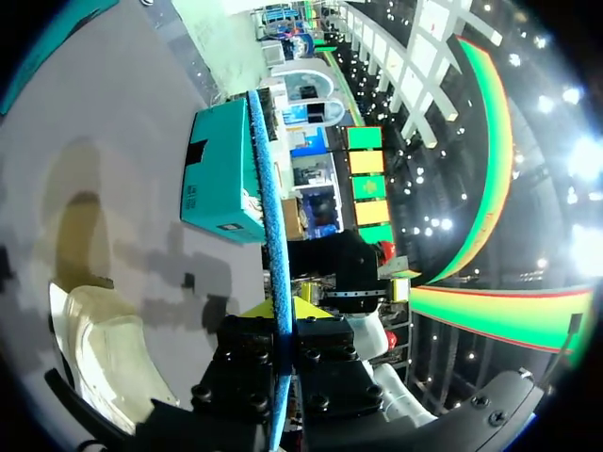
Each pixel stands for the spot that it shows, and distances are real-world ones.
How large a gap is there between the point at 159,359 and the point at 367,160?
8.01 meters

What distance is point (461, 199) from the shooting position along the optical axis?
3920 mm

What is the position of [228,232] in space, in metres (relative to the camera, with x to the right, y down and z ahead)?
(-0.172, 0.017, 0.497)

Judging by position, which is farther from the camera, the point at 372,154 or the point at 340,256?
the point at 372,154

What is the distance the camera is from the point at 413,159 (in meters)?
5.85

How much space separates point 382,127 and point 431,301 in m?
6.50

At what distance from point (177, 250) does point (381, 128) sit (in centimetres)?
830.4

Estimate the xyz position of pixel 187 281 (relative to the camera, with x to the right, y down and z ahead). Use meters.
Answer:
(-0.219, 0.113, 0.352)

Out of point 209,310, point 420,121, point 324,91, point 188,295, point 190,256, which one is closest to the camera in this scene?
point 188,295

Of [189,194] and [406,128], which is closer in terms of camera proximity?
[189,194]

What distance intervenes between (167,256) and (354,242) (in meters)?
0.33

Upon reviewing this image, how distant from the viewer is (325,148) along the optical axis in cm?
719.6

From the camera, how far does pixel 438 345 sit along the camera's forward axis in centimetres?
398.2

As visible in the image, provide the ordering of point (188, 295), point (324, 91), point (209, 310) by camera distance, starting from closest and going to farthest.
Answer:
1. point (188, 295)
2. point (209, 310)
3. point (324, 91)

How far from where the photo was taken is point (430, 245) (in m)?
5.29

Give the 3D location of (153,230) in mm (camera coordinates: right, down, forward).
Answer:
(-238, 8, 274)

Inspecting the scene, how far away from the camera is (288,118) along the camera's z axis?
19.645ft

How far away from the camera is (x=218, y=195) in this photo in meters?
0.36

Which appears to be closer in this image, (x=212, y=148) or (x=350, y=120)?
(x=212, y=148)

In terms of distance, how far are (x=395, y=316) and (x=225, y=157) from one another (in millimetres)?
2414

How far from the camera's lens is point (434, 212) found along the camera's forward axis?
5.07 m

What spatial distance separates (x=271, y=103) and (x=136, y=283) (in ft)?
9.65

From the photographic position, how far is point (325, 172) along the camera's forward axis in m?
7.31
